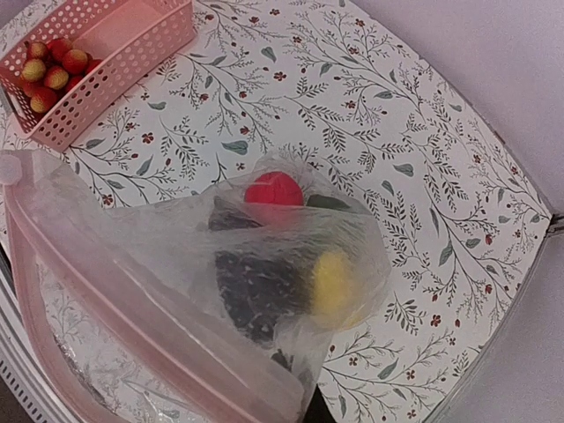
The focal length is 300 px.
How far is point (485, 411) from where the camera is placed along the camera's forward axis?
288 millimetres

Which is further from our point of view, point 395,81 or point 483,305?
point 395,81

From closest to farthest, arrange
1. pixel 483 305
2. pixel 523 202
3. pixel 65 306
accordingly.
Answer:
pixel 65 306 < pixel 483 305 < pixel 523 202

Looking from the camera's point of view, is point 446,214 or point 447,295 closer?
point 447,295

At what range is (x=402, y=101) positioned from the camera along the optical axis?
0.408 metres

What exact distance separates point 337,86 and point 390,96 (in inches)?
3.32

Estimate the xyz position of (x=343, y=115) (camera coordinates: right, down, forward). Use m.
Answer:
(0.082, -0.130, 0.393)

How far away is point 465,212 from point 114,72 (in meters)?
0.522

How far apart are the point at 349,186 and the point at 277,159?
96mm

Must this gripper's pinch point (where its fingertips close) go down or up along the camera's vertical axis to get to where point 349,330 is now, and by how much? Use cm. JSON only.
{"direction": "down", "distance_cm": 9.2}

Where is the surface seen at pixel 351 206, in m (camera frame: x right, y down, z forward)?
(0.084, -0.004, 0.365)

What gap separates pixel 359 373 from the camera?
1.064 feet

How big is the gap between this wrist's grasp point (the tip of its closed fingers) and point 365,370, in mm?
292

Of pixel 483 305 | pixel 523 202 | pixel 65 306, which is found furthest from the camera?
pixel 523 202

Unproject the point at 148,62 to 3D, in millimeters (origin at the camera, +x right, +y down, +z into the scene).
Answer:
(-189, -207, 358)

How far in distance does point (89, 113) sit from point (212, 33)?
8.71 inches

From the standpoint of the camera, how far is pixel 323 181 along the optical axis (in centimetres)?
37.0

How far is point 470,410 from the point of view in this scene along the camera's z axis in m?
0.312

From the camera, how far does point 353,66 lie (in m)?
0.413

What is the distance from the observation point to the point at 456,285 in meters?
0.357

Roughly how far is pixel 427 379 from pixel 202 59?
1.809ft

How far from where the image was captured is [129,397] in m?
0.291

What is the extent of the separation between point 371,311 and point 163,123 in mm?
357

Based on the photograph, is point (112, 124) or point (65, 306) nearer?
point (65, 306)

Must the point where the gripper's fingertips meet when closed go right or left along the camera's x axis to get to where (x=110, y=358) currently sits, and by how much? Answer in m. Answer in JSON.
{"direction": "left", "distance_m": 0.216}

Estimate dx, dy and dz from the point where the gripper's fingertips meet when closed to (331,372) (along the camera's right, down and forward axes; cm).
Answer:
(5.7, 14.3, 22.9)

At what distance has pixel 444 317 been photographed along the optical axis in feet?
1.138
